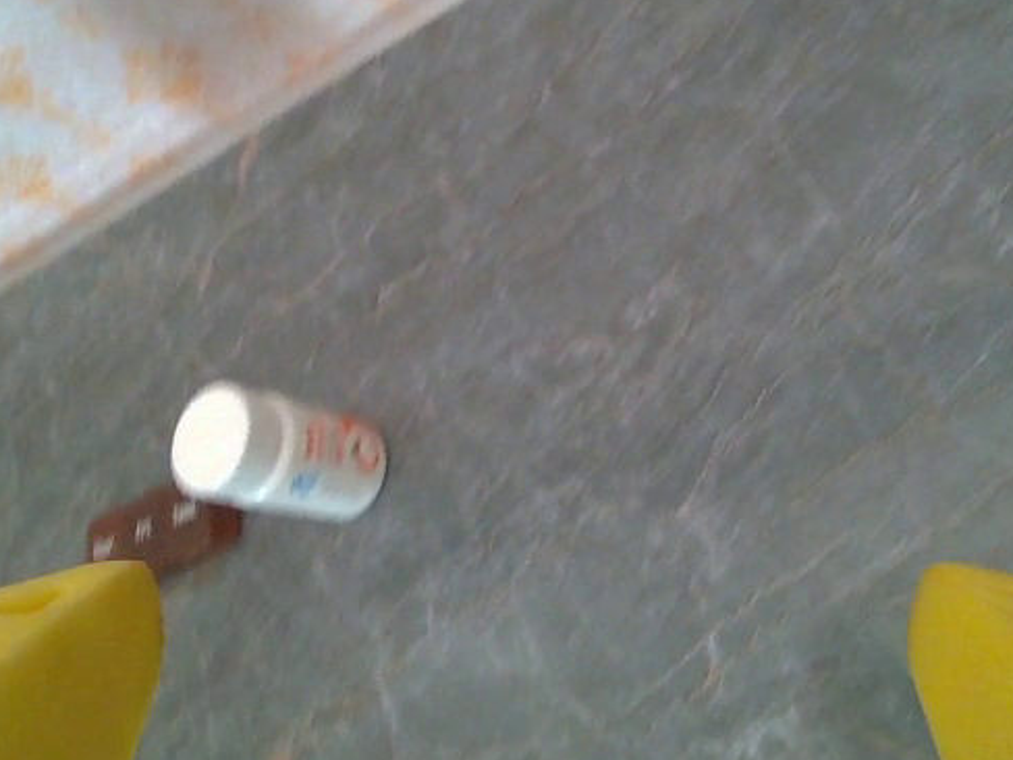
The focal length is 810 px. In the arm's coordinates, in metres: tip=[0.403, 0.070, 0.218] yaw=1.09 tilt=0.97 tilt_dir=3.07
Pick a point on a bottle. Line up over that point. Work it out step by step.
Bottle: at (277, 455)
Where the gripper would land: (854, 627)
Offset right in the picture ≈ -0.186 m
Offset up in the picture ≈ 0.061 m
Picture right, in the arm's axes = (cos(yaw), sin(yaw)) = (cos(1.09), sin(1.09)) = (0.462, 0.887)
Picture up, in the arm's axes = (-sin(yaw), cos(yaw)) = (-0.887, 0.462)
Move = offset right * picture right + offset up * picture up = -0.186 * (0.462, 0.887) + 0.061 * (-0.887, 0.462) = (-0.140, -0.137) m
Target = tip + move = (0.403, 0.070) + (-0.140, -0.137) = (0.263, -0.067) m
Distance to move = sqrt((-0.140)^2 + (-0.137)^2) = 0.196 m
Lined up to begin with (within 0.02 m)? 0.196 >= 0.02, so no
